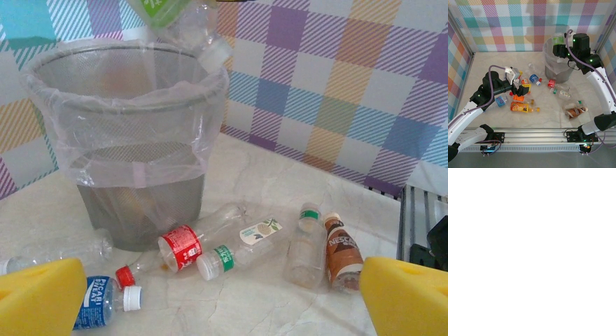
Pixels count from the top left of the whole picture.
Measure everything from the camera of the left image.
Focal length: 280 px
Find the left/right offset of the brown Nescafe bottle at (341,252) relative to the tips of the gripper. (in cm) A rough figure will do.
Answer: right 20 centimeters
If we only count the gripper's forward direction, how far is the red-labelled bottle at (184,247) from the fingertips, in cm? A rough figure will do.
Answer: 26 centimeters
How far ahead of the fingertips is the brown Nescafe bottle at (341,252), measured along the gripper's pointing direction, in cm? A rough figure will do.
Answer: 27 centimeters
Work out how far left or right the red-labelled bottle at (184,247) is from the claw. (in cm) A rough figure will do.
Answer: left 6 centimeters
